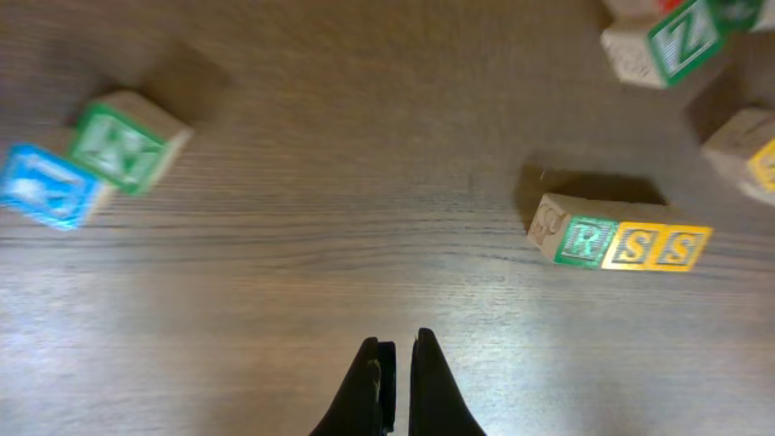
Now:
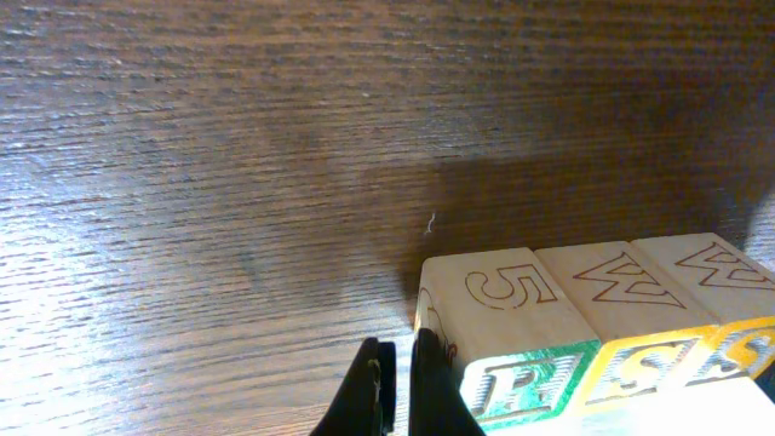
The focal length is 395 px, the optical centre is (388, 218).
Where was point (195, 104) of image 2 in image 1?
[481, 111]
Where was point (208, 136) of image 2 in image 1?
[481, 123]
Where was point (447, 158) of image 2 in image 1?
[558, 145]
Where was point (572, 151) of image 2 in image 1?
[606, 150]
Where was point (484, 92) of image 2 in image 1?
[576, 121]
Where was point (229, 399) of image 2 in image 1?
[432, 259]
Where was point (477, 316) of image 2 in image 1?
[568, 206]
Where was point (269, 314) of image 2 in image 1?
[470, 208]
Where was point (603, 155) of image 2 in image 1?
[618, 154]
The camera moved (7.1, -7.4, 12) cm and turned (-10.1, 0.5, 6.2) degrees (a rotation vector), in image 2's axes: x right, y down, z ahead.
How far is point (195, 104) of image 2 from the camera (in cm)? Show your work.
In image 1: (481, 111)
Lens distortion: small
Corrected for the turn = (481, 111) rotated by (10.1, -0.5, -6.2) degrees = (467, 22)
Disparity in x = 467 − 195 = 272 px
Pixels from centre = 467 − 388 = 79 px
Depth = (focal length × move right − pixels from centre × move ahead) ÷ disparity = (395 × 7.1 − 79 × 12) ÷ 272 = (2804.5 − 948) ÷ 272 = 1856.5 ÷ 272 = 6.8 cm
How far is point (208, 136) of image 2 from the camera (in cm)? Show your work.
In image 1: (481, 123)
Lens distortion: small
Corrected for the turn = (481, 123) rotated by (10.1, -0.5, -6.2) degrees = (468, 35)
Disparity in x = 468 − 208 = 260 px
Pixels from centre = 468 − 388 = 80 px
Depth = (focal length × move right − pixels from centre × move ahead) ÷ disparity = (395 × 7.1 − 80 × 12) ÷ 260 = (2804.5 − 960) ÷ 260 = 1844.5 ÷ 260 = 7.1 cm
